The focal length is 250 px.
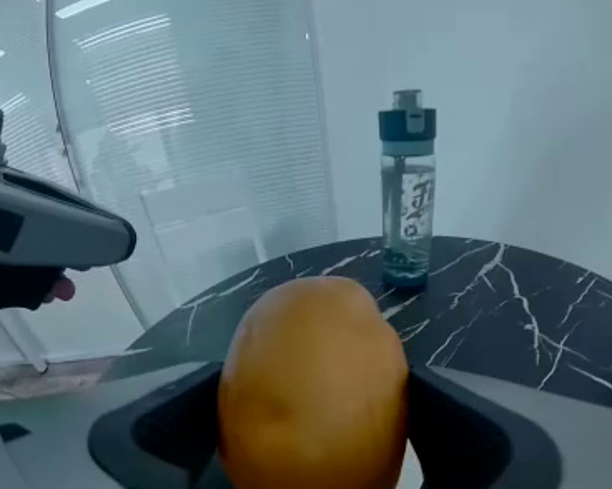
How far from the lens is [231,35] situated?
0.819 meters

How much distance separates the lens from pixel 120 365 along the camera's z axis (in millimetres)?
284

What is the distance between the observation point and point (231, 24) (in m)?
0.799

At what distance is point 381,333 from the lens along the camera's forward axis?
0.094 m

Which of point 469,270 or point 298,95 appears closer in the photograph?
point 469,270

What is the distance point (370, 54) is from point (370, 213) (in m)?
0.696

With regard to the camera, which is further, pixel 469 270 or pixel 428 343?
pixel 469 270

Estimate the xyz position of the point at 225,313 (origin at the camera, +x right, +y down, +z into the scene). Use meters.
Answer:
(-0.121, 0.103, 0.362)

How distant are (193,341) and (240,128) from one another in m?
0.912

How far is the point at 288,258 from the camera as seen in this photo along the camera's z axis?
0.488 metres

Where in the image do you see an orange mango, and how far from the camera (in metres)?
(315, 403), 0.070 metres

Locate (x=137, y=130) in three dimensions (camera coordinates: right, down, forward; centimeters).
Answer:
(-70.4, -46.8, 88.7)

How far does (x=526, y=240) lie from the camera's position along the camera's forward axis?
46.8 cm

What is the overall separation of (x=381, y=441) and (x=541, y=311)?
343mm

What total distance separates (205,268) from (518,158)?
1.027 meters

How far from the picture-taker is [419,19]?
23.16 inches

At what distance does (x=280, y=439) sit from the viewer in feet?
0.214

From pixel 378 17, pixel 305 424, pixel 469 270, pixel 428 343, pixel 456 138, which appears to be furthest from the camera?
pixel 378 17

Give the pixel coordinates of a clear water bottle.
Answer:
[404,210]
